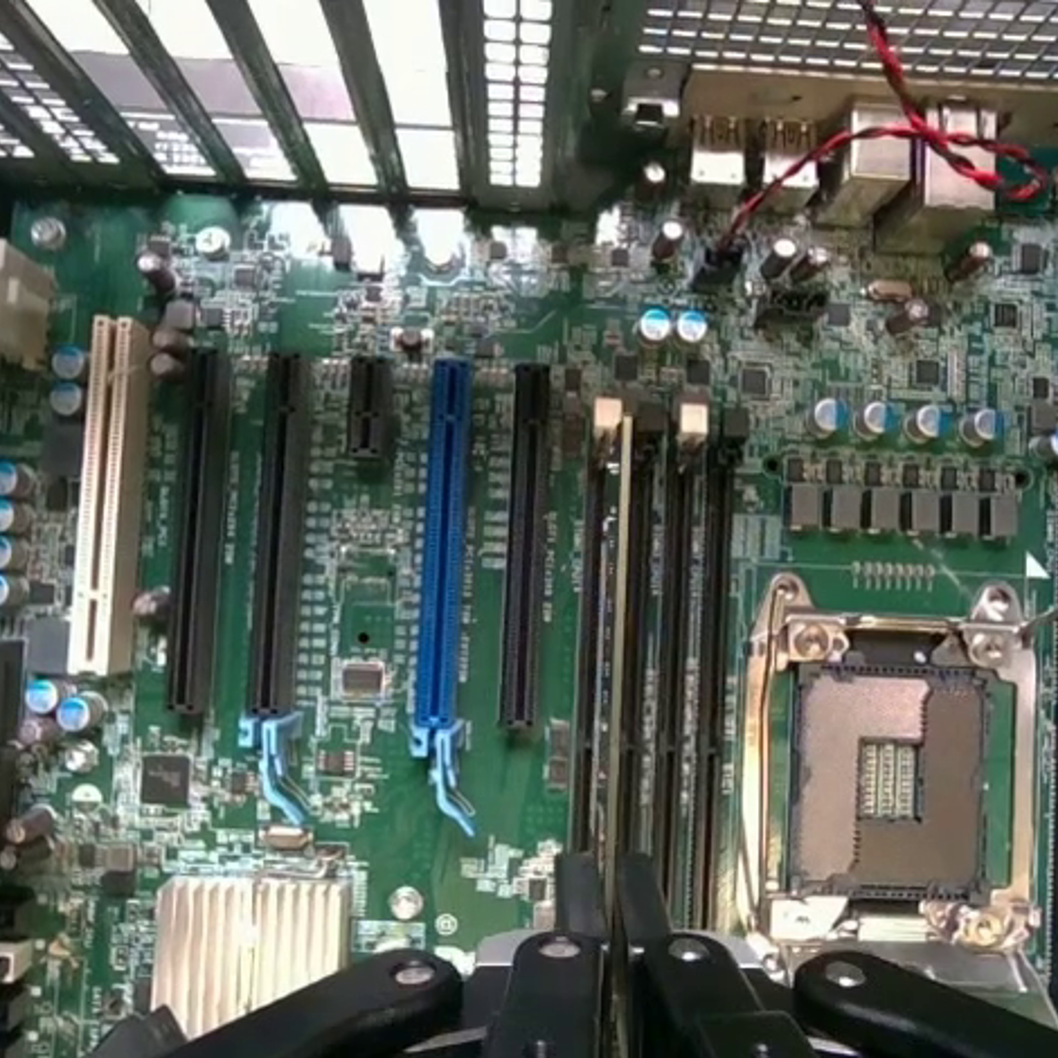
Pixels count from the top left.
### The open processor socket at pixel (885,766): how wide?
7.7 centimeters

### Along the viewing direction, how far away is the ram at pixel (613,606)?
22.3 centimeters

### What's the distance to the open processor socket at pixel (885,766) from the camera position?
22.8 centimeters

